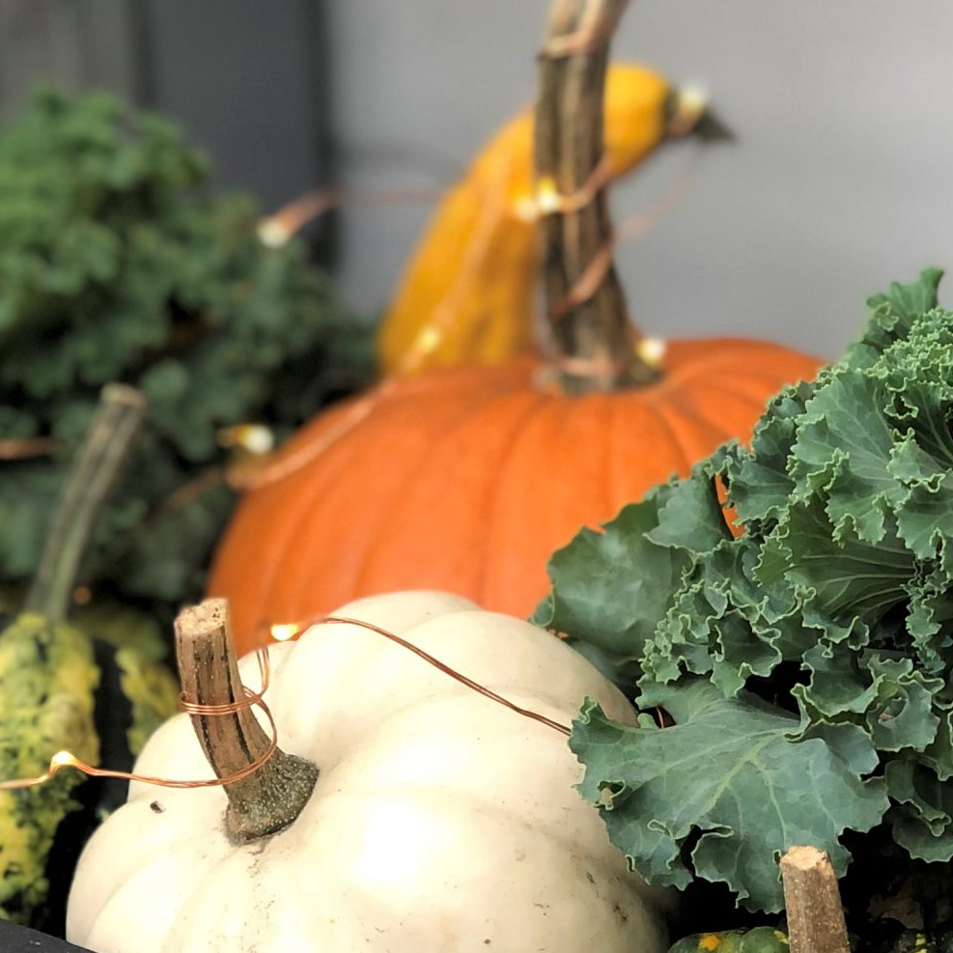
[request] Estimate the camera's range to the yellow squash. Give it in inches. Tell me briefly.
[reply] 38.0 inches from the camera.
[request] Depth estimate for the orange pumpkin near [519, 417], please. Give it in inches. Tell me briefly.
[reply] Estimated at 34.2 inches.
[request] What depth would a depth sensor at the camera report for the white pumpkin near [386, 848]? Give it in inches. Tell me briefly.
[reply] Roughly 26.8 inches from the viewpoint.
